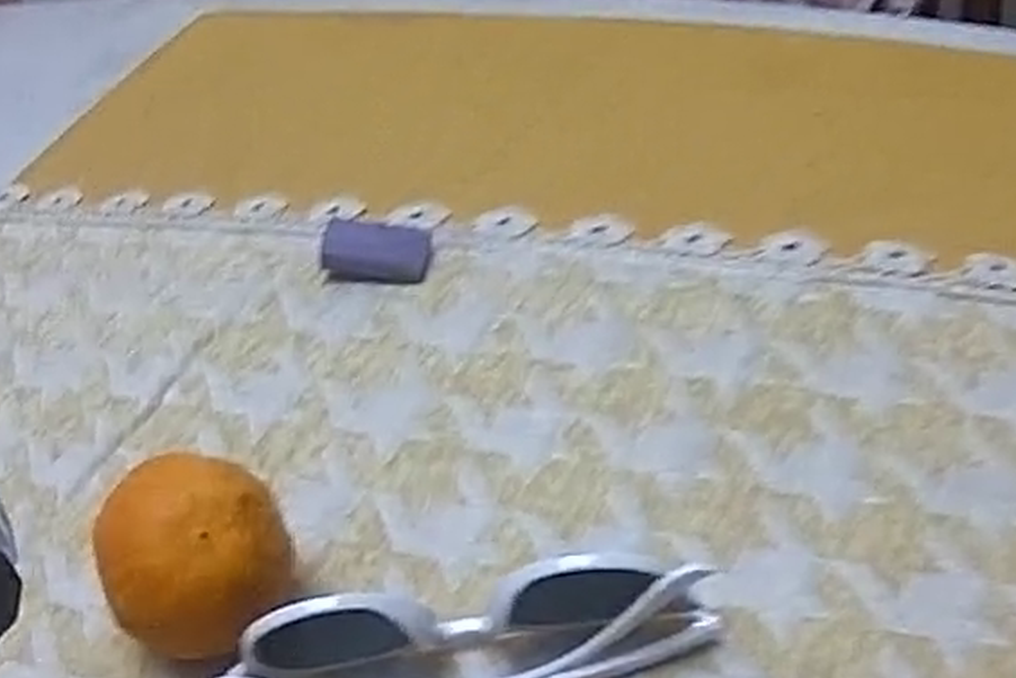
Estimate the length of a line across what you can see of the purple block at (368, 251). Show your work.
Real span ≈ 4.1 cm
Edges: (318, 248), (433, 256)
Span in the image = √((433 - 318)² + (256 - 248)²) = 115 px
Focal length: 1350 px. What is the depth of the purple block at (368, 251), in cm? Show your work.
Depth = focal length · real span / span in the image = 1350 · 4.1 / 115 = 48.1 cm
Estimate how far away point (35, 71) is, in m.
0.647
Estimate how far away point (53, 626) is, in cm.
36.6
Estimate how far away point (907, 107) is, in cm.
52.0
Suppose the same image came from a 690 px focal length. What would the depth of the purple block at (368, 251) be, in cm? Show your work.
Depth = focal length · real span / span in the image = 690 · 4.1 / 115 = 24.6 cm
